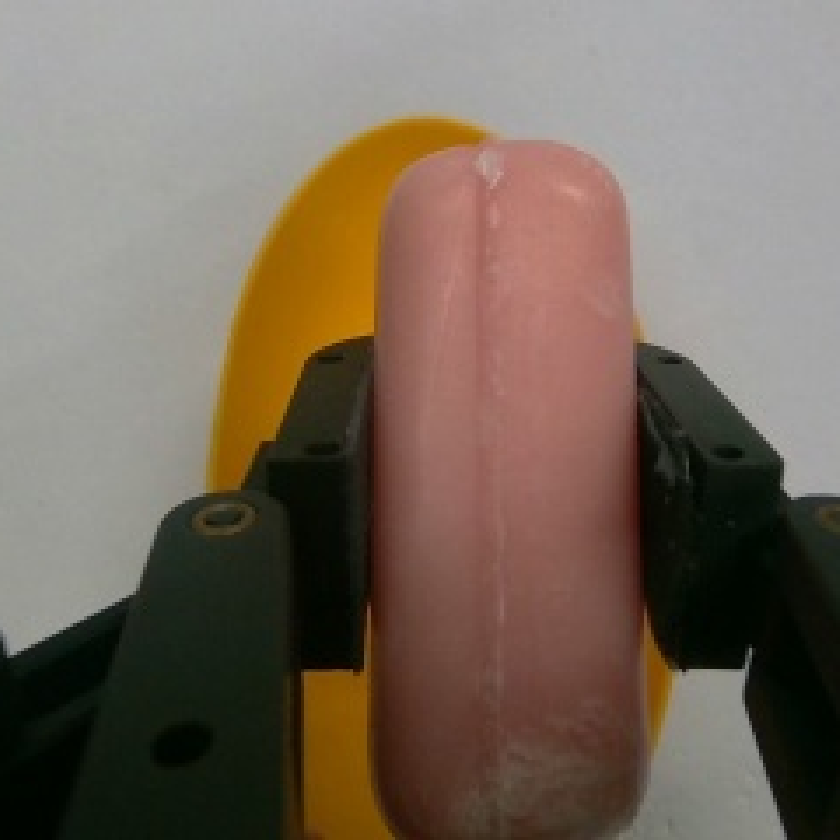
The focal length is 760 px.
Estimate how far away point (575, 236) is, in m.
0.076
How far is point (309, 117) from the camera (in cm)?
19.9
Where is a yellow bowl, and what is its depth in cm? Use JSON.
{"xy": [313, 274], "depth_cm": 13.6}
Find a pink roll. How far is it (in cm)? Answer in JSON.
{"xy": [509, 666], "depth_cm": 6.7}
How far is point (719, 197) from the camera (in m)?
0.194
